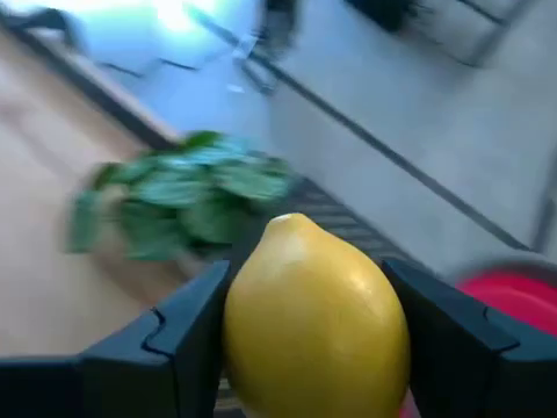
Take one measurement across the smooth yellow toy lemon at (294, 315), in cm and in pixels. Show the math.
True size: about 4.0 cm
Edge pixels: (224, 315), (404, 315)
Size in pixels = 404 - 224 = 180 px
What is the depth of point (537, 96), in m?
2.656
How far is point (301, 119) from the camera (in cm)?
184.4
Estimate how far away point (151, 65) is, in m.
1.752
